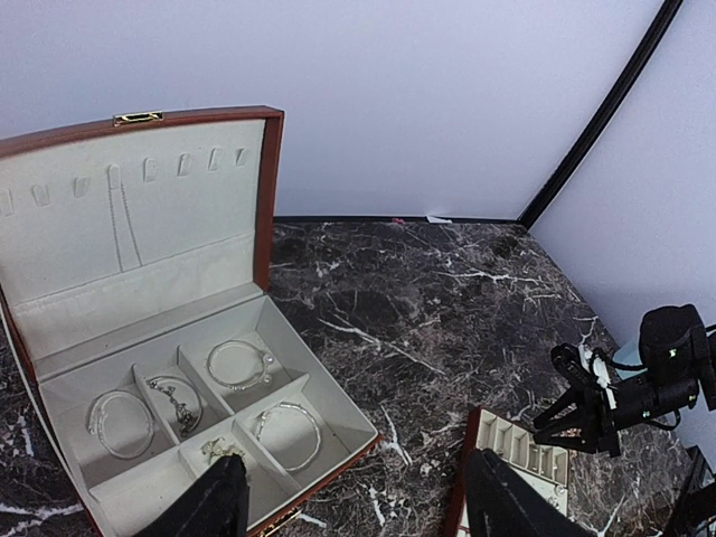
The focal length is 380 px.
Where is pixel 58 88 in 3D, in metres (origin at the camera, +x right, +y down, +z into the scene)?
(-0.302, -0.189, 0.289)

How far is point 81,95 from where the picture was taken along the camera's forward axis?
0.308m

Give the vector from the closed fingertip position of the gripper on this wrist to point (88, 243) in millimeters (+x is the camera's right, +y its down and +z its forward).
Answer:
(-182, -73, 131)

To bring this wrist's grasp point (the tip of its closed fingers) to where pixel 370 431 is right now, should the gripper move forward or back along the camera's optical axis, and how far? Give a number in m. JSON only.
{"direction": "forward", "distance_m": 0.210}

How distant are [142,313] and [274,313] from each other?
0.400 ft

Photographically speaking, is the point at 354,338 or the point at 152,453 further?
the point at 354,338

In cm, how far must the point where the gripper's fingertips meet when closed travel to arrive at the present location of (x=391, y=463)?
29.1

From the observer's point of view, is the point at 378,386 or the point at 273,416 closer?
the point at 273,416

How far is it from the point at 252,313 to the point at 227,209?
0.109 metres

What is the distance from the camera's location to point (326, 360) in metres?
0.407

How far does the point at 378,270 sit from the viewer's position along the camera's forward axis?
0.547 metres

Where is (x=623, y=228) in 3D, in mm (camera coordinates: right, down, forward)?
(635, -95, 725)

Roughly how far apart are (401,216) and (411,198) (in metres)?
0.042

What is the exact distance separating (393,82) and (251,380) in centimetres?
41.5

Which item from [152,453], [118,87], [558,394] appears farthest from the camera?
[558,394]

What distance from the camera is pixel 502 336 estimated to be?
54.8 centimetres

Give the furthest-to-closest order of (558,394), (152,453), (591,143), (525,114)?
(591,143), (525,114), (558,394), (152,453)

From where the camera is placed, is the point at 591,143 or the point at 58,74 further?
the point at 591,143

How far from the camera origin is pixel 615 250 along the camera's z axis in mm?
746

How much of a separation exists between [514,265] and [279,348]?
53.4 centimetres

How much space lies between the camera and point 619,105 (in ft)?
2.263

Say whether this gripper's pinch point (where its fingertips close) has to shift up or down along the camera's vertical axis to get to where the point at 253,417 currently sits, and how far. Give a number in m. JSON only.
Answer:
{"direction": "down", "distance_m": 0.078}

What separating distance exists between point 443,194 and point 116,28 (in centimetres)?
60.8

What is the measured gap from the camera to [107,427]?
260 mm

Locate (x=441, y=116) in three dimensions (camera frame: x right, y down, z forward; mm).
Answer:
(147, -242, 564)

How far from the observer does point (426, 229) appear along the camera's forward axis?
67.8 cm

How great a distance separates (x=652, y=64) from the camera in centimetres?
59.4
